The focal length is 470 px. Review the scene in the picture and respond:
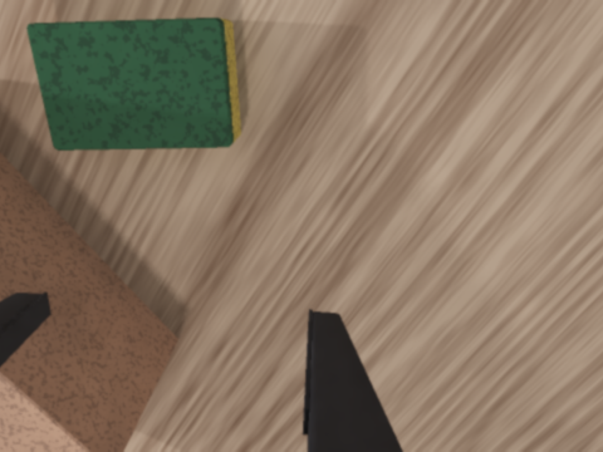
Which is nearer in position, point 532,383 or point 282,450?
point 532,383

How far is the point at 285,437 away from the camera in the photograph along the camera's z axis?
1.067 feet

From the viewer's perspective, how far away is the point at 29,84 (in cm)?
24.5

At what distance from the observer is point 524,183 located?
0.825ft

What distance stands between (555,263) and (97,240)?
10.39 inches

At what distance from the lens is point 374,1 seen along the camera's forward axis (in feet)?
0.731

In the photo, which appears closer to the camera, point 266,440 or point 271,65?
point 271,65

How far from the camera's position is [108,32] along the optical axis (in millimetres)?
207

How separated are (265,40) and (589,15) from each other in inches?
6.03

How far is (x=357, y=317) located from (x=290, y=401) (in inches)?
3.07

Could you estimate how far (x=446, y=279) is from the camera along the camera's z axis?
0.275 meters

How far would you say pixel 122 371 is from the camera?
0.802 feet

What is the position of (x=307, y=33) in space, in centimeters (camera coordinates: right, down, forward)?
(0.3, -9.3, 22.9)

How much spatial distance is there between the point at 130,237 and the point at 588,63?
0.258m

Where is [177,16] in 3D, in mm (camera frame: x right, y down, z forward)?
(-60, -101, 230)

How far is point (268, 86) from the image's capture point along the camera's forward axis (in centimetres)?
23.9
